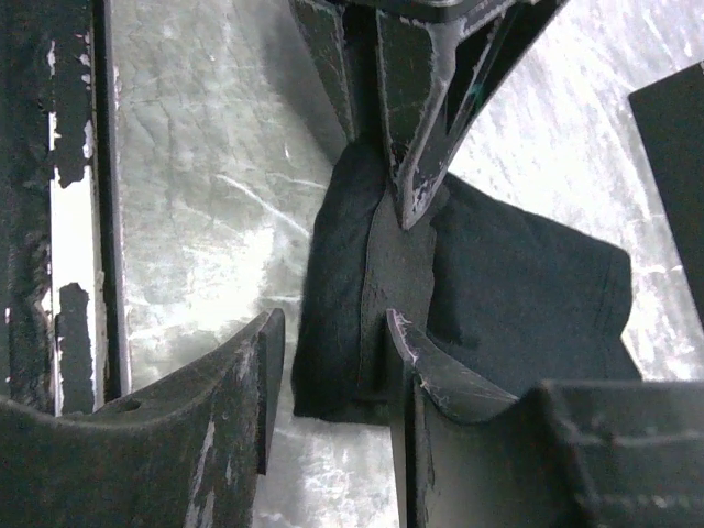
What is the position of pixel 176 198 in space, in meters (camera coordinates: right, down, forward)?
(-0.054, -0.020, 0.147)

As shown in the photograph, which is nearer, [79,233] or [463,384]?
[463,384]

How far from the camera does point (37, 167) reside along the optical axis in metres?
0.128

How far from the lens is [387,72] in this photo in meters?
0.123

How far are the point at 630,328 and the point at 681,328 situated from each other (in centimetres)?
6.3

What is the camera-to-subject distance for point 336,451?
161 millimetres

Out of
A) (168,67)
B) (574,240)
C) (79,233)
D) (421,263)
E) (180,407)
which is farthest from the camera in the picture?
(574,240)

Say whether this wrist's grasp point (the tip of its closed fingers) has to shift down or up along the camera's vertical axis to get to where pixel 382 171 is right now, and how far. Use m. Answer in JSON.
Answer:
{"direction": "up", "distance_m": 0.050}

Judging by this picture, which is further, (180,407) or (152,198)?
(152,198)

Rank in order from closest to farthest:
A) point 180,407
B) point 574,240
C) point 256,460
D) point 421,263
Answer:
point 180,407
point 256,460
point 421,263
point 574,240

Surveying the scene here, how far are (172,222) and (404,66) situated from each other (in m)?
0.082

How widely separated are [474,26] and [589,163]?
20.2cm

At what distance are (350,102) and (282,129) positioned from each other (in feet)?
0.123

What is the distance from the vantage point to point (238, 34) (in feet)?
0.552

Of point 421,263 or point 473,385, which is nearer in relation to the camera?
point 473,385

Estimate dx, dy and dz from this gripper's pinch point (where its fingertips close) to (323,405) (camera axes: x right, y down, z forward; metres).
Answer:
(-0.004, 0.027, 0.004)

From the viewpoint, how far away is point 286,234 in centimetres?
16.5

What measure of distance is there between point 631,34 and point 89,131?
36.8 centimetres

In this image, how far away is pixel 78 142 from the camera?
5.28 inches

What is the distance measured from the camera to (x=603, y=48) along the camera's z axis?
0.312 m

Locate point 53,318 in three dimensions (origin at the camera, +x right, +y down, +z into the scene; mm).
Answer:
(-78, 14, 124)

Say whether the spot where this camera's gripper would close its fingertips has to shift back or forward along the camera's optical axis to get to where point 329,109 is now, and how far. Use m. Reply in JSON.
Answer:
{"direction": "forward", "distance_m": 0.035}

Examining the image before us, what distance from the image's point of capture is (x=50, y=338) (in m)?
0.123

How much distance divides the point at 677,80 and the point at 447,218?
0.694ft

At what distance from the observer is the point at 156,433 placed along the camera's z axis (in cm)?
5.4

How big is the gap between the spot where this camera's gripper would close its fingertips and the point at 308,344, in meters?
0.014

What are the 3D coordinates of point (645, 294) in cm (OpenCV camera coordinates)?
(17.8, 1.8, 28.8)
